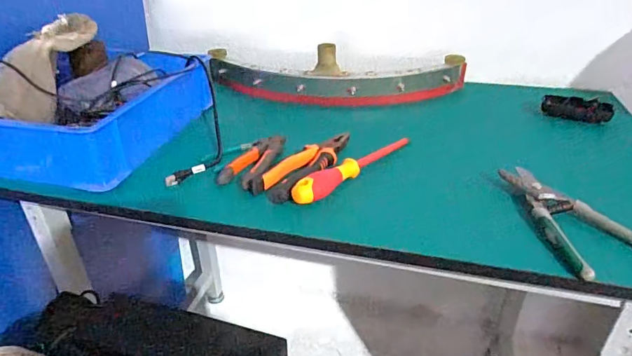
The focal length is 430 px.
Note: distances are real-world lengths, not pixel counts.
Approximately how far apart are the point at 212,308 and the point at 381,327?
533 millimetres

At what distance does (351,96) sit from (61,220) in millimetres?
551

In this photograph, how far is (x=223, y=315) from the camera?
4.406 ft

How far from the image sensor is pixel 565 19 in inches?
40.09

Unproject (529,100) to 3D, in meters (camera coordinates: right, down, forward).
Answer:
(0.395, -0.143, 0.806)

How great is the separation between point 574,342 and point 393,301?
49.9cm

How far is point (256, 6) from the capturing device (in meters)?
1.506

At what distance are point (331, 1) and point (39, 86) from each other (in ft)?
3.417

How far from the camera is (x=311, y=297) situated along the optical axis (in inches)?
56.48

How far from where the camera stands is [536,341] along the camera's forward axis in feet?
4.091

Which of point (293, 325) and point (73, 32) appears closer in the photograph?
point (73, 32)

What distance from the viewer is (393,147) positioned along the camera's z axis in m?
0.676

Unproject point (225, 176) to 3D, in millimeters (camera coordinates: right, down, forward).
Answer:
(-121, -1, 584)

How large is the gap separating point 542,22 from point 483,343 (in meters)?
0.838

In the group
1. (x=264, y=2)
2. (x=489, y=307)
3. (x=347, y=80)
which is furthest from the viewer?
(x=264, y=2)

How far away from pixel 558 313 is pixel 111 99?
1.234 m

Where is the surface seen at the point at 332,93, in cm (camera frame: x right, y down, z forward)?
(3.1, -16.0, 82.4)

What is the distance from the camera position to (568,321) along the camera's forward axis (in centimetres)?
119.3

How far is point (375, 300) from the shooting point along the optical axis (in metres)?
1.394

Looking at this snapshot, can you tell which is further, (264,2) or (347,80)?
(264,2)

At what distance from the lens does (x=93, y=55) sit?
2.428 feet

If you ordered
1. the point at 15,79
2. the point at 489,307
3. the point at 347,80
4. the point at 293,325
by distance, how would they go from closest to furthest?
the point at 15,79
the point at 347,80
the point at 489,307
the point at 293,325

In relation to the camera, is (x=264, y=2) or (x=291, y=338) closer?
(x=291, y=338)
